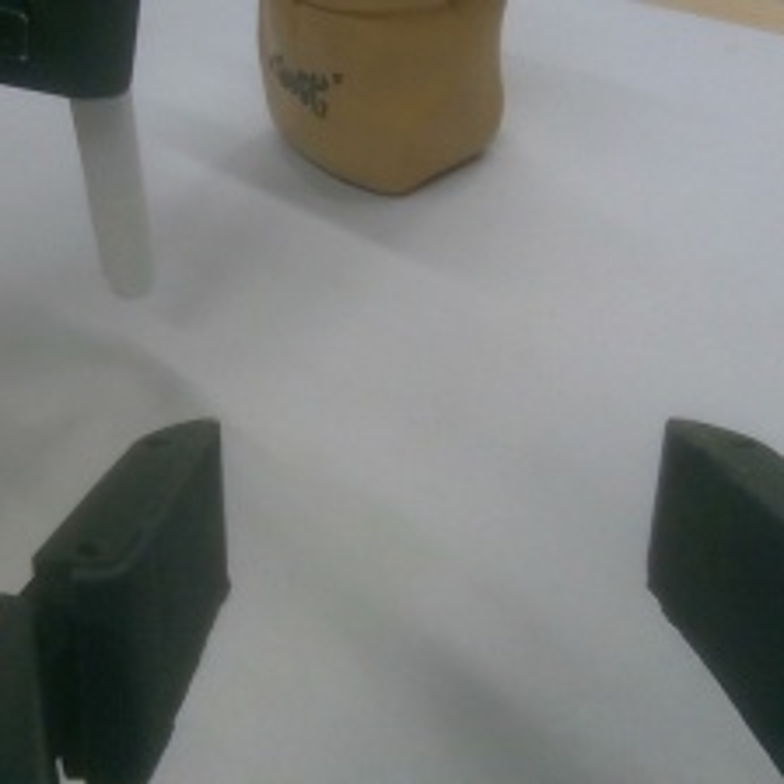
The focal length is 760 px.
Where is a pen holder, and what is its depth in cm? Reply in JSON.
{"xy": [383, 78], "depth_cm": 22.2}
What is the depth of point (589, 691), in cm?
14.1
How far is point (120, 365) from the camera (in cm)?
20.6
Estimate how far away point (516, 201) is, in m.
0.249
